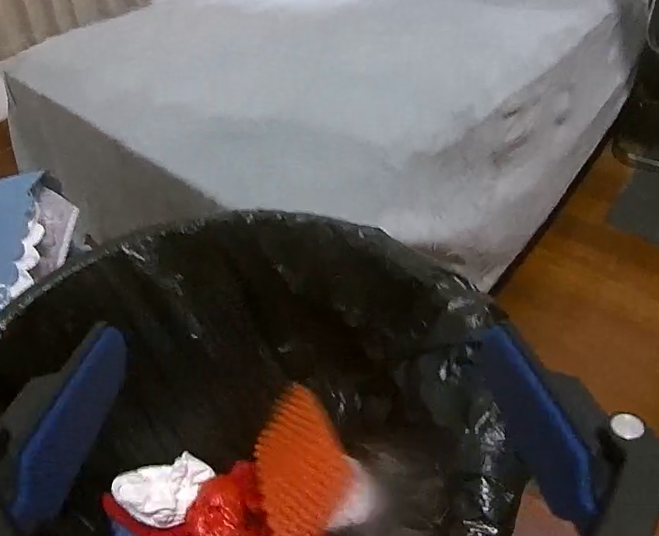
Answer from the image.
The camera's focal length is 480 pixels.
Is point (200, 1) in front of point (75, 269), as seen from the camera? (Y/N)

N

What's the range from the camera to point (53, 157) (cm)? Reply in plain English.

About 122.9 centimetres.

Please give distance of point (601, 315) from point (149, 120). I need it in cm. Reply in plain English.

Best guess: 90.6 centimetres.

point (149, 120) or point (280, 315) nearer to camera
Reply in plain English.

That would be point (280, 315).

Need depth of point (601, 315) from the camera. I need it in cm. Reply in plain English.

Point (601, 315) sits about 83.5 centimetres away.

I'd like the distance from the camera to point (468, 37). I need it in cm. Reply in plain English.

About 79.2 centimetres from the camera.

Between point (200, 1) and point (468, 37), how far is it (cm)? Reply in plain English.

About 116.0 centimetres apart.

